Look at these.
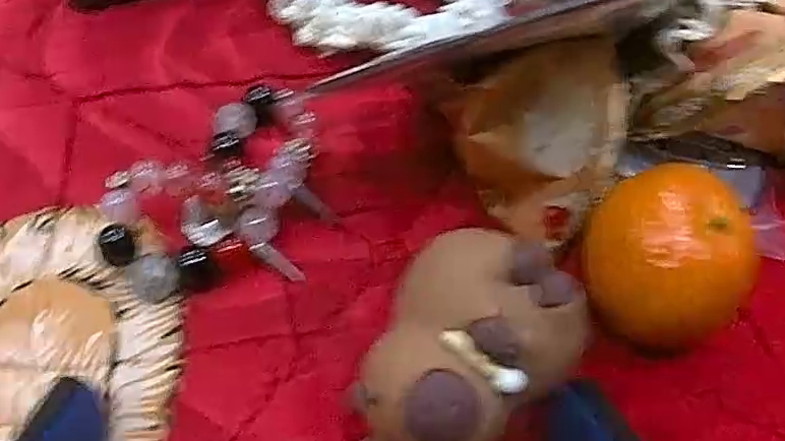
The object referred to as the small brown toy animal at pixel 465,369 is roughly 0.043 metres long.
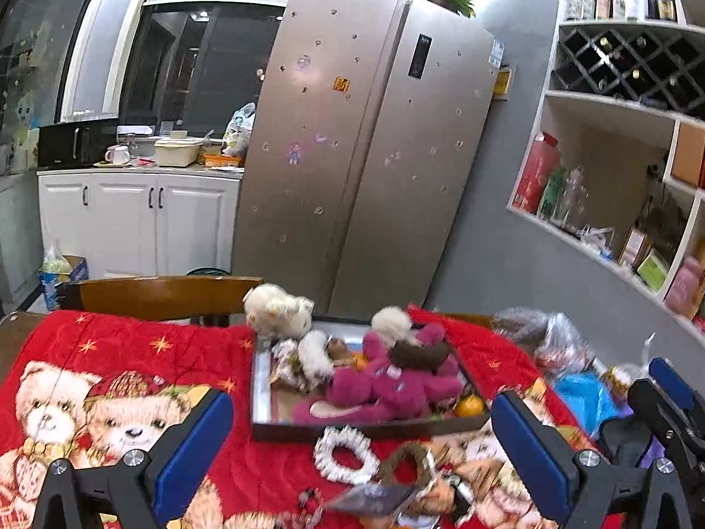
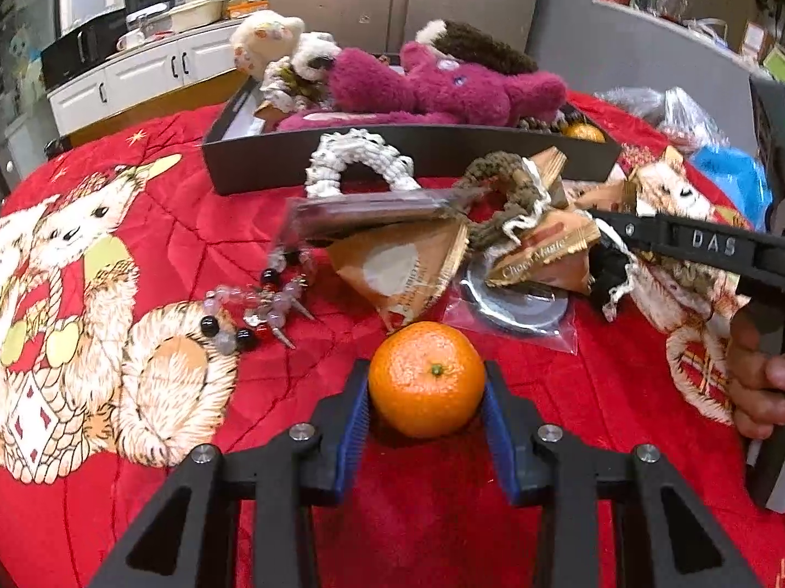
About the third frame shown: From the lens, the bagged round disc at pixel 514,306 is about 0.154 metres away.
